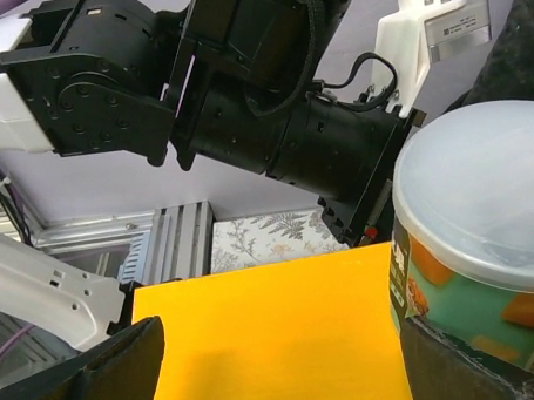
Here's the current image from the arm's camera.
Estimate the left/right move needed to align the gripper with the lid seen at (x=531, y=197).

6.3 cm right

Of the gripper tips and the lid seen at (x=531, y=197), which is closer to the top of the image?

the lid seen at (x=531, y=197)

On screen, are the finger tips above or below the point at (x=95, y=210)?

below

